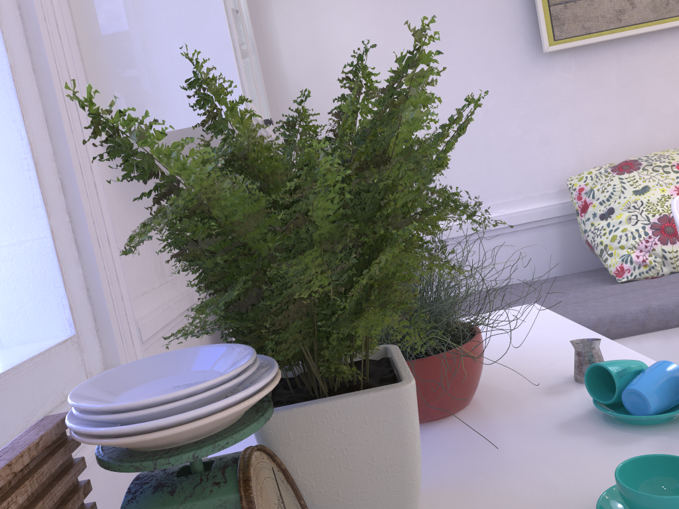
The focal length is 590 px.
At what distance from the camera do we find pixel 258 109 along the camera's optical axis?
1.80 m

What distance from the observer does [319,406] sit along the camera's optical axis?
0.55 metres

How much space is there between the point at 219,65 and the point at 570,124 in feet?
5.30

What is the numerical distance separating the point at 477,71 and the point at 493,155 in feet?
1.17

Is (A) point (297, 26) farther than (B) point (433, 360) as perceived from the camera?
Yes

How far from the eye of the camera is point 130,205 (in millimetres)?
1657

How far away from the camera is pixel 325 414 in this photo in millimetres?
551

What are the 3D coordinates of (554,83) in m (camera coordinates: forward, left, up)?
(2.47, -0.90, 0.72)

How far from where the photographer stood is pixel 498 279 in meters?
2.54

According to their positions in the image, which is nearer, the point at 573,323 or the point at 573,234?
the point at 573,323

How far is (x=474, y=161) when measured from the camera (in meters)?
2.49

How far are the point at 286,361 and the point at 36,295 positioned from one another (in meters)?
0.87

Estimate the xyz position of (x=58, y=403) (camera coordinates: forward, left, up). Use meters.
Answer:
(1.13, 0.54, -0.29)

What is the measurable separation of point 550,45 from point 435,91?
1.61 feet

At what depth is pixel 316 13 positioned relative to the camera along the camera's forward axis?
2427mm

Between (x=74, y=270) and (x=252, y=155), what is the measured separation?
0.90 m

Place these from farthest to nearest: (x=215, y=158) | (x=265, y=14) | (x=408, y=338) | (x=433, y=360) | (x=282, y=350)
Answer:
(x=265, y=14) > (x=433, y=360) > (x=282, y=350) > (x=215, y=158) > (x=408, y=338)

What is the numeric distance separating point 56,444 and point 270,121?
1.57 metres

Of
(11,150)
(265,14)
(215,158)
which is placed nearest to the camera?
(215,158)

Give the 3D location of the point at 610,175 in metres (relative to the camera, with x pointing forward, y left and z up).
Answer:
(2.29, -1.05, 0.31)

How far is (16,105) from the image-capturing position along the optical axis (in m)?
1.21

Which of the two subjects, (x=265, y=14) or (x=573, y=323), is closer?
(x=573, y=323)

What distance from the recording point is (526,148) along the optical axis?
2.50 m
